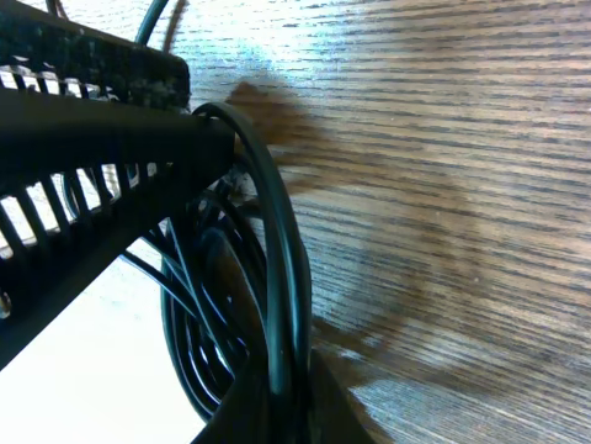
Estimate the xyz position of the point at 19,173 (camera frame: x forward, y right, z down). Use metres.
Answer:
(0.065, -0.046, -0.008)

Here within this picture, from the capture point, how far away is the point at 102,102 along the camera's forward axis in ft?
0.254

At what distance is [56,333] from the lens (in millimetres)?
213

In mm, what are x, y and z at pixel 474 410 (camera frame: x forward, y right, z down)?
(103, 46, 48)

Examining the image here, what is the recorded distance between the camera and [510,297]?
0.094m

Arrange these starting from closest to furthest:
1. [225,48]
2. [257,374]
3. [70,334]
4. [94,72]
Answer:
[257,374], [94,72], [225,48], [70,334]

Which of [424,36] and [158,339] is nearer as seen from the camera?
[424,36]

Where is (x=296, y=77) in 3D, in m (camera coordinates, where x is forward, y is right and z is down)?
(0.113, 0.000, -0.041)

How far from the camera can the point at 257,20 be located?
0.383ft

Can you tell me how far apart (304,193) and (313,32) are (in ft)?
0.145

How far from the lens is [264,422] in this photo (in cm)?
6.4

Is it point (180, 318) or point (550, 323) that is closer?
point (550, 323)

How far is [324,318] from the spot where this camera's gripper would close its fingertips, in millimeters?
30

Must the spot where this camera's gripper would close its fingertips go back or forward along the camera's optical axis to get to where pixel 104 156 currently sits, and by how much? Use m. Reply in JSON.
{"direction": "back", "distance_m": 0.019}

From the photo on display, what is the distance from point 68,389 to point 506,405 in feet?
0.717

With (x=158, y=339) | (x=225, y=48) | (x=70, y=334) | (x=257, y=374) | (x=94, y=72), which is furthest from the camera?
(x=70, y=334)

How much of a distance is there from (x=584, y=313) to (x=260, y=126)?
95 millimetres

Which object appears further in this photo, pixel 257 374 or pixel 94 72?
pixel 94 72

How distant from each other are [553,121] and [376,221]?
0.046 metres

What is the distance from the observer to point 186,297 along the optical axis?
0.134m

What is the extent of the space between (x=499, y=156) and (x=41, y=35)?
0.108m

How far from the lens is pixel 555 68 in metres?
0.083

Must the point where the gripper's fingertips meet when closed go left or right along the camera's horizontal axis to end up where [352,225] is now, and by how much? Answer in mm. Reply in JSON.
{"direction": "right", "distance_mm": 18}

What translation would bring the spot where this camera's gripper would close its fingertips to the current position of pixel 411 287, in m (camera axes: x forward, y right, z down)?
(0.011, 0.033, -0.017)

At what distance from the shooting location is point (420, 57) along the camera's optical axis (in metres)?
0.096

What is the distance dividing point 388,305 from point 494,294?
2.7 centimetres

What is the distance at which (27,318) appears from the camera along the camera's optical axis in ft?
0.273
